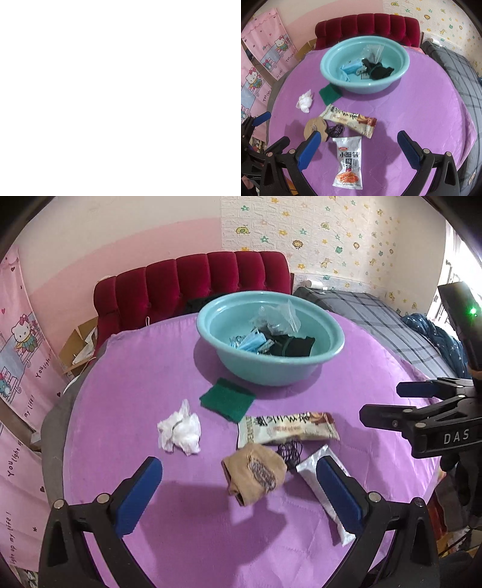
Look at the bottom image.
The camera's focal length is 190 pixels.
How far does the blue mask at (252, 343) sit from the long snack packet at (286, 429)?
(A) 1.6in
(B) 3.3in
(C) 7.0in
C
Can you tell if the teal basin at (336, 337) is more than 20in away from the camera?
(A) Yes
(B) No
B
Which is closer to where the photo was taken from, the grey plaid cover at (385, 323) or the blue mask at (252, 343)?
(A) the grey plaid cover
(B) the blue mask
B
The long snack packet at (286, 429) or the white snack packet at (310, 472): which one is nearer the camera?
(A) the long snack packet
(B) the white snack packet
B
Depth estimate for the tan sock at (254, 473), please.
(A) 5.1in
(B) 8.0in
B
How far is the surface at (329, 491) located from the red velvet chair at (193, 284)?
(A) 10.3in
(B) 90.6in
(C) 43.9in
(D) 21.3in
C
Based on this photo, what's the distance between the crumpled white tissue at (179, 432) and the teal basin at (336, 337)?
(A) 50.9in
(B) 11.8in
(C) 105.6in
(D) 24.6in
B
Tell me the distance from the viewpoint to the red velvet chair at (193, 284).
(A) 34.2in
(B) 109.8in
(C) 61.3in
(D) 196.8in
A
